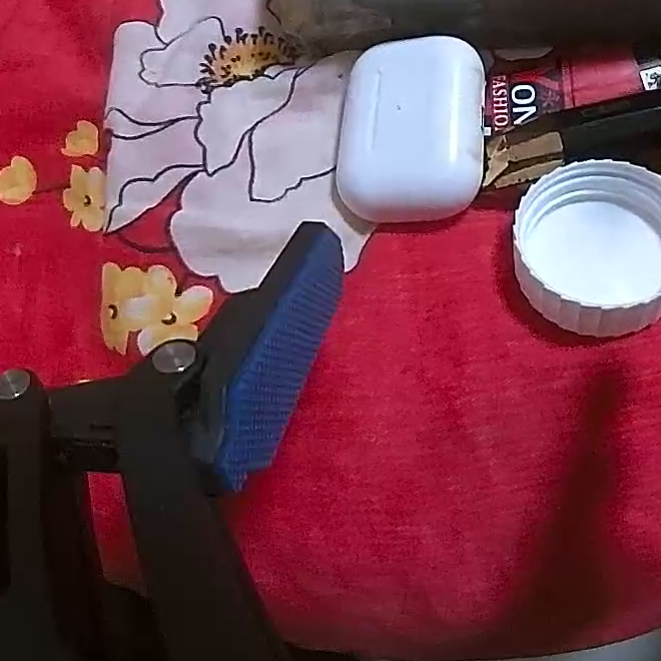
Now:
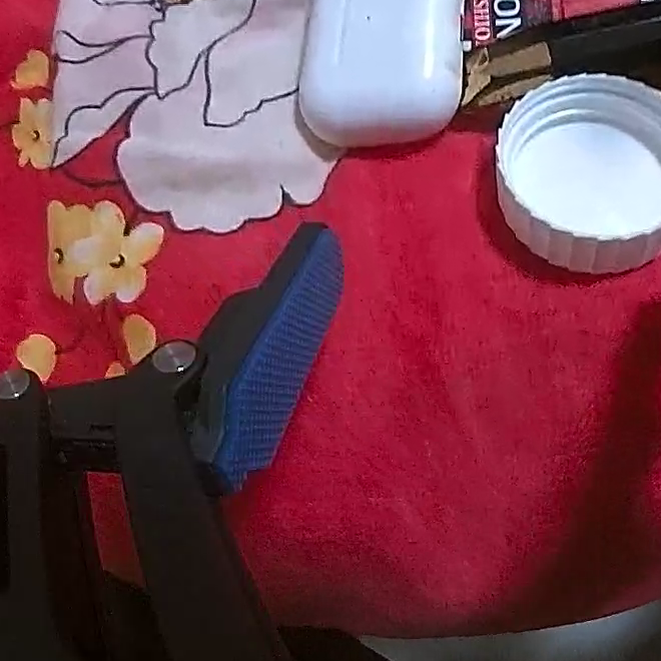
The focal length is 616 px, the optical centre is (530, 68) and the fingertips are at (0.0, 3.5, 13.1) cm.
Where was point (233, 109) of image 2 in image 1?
[276, 186]
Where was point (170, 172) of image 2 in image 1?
[219, 242]
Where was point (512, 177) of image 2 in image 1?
[527, 252]
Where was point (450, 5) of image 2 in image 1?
[471, 95]
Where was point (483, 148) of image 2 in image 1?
[502, 226]
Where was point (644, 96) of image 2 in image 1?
[645, 178]
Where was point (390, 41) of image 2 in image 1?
[417, 126]
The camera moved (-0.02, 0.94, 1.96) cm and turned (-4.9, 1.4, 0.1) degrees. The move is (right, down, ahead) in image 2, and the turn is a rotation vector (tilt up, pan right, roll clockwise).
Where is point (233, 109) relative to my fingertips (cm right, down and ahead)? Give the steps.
Match in image 1: (276, 186)
Lens distortion: too large to triangulate
Depth ≈ 15.1 cm
Right of the camera ≈ -7.9 cm
Down from the camera ≈ 1.1 cm
From the fingertips = (right, down, depth) - fingertips = (-7.9, 1.1, 15.1) - (0.0, 3.5, 13.1) = (-7.9, -2.4, 2.0) cm
Between the fingers? no
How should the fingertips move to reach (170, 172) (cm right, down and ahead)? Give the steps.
Match in image 1: (219, 242)
Lens distortion: too large to triangulate
Depth ≈ 13.7 cm
Right of the camera ≈ -9.2 cm
Down from the camera ≈ 2.7 cm
From the fingertips = (right, down, depth) - fingertips = (-9.2, 2.7, 13.7) - (0.0, 3.5, 13.1) = (-9.2, -0.8, 0.6) cm
Between the fingers? no
